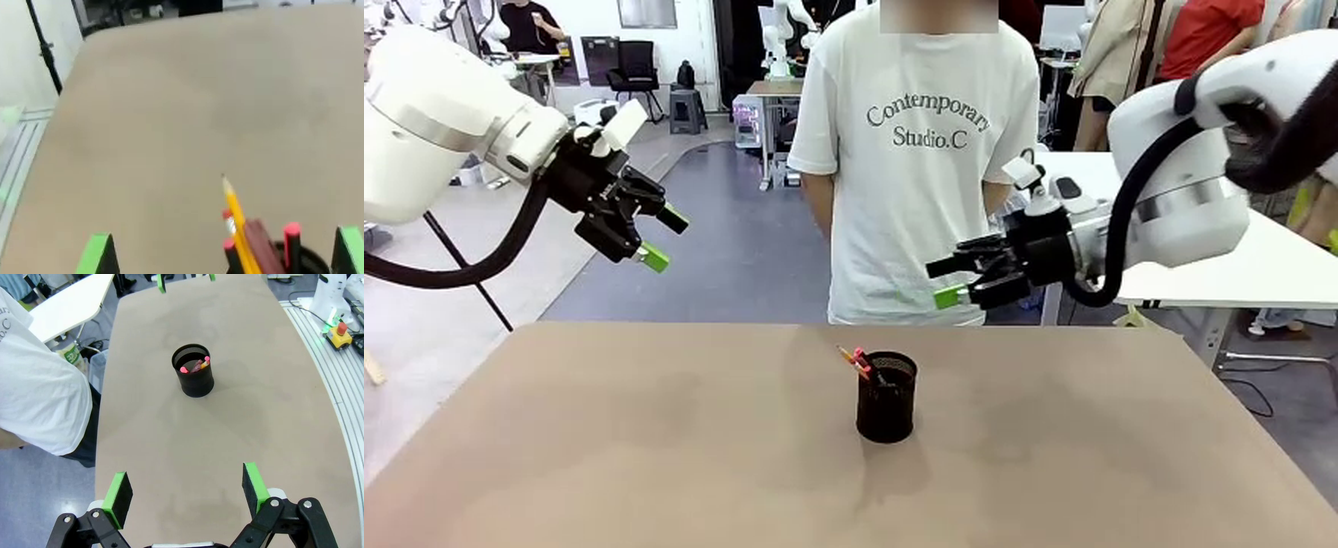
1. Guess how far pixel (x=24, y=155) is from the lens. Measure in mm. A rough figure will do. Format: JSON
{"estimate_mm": 818}
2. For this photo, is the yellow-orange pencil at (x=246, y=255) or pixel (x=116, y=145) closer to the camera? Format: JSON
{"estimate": "yellow-orange pencil at (x=246, y=255)"}
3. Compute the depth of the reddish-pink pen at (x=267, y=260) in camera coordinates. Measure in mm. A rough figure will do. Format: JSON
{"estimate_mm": 300}
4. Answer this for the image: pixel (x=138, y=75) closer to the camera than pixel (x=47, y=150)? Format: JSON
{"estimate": false}
